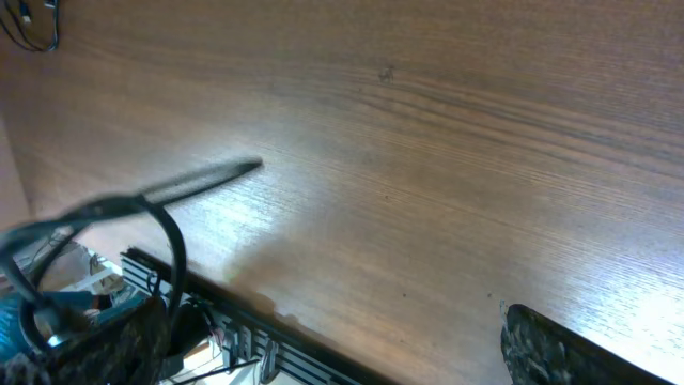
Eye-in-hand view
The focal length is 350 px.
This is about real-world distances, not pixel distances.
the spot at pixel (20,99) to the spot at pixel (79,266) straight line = 231.2 centimeters
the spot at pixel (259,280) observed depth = 48.4 centimeters
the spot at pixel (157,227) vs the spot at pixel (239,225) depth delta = 9.1 centimeters
